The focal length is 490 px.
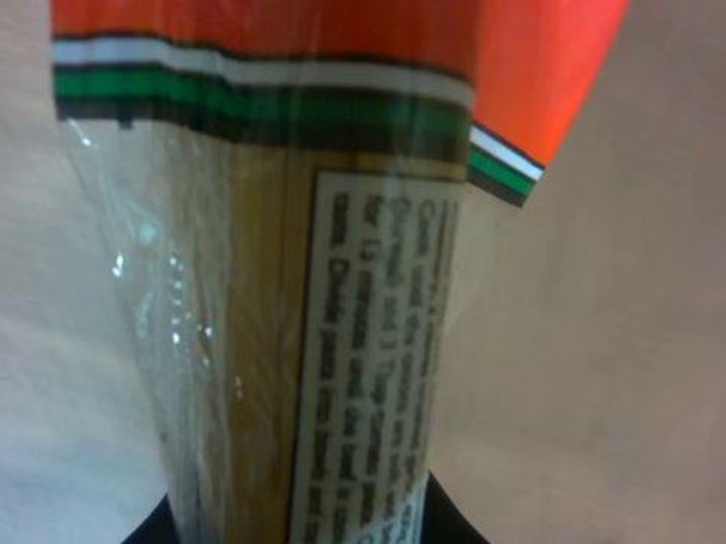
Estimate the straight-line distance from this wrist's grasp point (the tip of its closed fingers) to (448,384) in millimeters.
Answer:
208

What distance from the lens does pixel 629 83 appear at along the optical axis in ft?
0.983

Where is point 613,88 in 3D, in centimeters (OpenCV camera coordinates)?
(14.4, -10.7, 29.7)

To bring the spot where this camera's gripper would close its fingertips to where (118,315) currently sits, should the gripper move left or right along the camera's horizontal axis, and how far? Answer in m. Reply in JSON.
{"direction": "left", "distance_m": 0.110}

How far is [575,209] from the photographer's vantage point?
0.987 ft

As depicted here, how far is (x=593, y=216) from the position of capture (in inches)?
12.04

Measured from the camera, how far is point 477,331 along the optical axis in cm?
29.3

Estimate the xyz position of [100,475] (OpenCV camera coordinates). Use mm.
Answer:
(-134, 104, 238)

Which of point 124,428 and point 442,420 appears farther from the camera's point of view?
point 442,420

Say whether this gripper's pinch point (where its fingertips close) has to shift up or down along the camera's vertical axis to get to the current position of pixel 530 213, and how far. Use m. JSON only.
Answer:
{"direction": "up", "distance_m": 0.068}

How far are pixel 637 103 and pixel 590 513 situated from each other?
26.2cm

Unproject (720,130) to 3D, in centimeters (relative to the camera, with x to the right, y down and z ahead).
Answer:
(22.1, -8.8, 32.5)

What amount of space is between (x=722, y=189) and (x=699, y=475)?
0.643 feet

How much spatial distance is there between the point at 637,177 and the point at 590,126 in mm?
46

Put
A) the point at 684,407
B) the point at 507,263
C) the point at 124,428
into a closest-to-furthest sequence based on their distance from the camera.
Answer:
the point at 124,428 → the point at 507,263 → the point at 684,407

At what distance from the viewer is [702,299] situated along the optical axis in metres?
0.340

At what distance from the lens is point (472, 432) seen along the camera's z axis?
0.990ft

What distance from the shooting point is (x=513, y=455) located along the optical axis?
31.3 centimetres

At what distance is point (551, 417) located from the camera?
0.318 meters

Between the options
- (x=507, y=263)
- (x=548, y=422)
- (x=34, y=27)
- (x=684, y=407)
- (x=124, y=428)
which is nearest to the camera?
(x=34, y=27)

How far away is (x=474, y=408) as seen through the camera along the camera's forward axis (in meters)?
0.300

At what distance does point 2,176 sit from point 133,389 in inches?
4.63

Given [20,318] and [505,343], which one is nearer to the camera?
[20,318]

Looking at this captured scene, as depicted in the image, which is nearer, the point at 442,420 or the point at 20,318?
the point at 20,318

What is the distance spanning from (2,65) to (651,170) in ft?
1.158

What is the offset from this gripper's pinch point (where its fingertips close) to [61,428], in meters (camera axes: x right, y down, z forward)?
(-0.140, 0.043, 0.134)

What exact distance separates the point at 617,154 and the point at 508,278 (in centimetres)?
9.9
